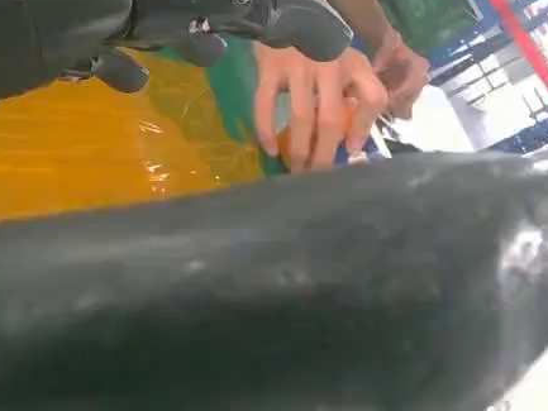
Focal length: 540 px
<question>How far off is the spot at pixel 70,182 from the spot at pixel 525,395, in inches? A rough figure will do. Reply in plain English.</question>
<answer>The straight-line distance between the spot at pixel 525,395 and the spot at pixel 70,182 is 25 inches.</answer>
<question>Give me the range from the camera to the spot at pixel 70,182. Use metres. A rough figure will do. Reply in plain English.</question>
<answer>The estimated depth of the spot at pixel 70,182 from the camera is 0.27 metres.</answer>
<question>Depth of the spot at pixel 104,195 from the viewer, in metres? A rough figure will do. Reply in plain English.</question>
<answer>The spot at pixel 104,195 has a depth from the camera of 0.29 metres.</answer>
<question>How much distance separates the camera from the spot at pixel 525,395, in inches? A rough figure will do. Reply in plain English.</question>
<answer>The spot at pixel 525,395 appears at a camera distance of 27 inches.</answer>
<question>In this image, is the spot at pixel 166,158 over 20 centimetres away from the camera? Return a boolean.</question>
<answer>True</answer>
